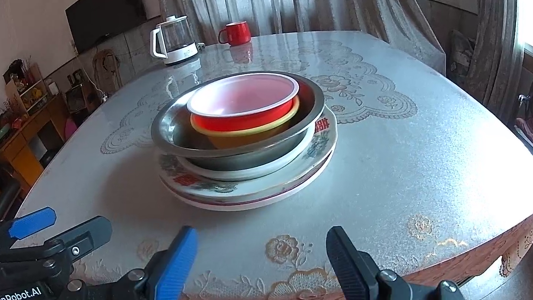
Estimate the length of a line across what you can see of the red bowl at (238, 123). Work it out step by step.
Real size ≈ 8.8 cm
Opposite edges: (195, 124), (289, 111)
Size in pixels = √((289 - 195)² + (124 - 111)²) = 95 px
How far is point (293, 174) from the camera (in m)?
0.181
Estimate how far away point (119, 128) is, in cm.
40.7
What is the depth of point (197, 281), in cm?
16.3
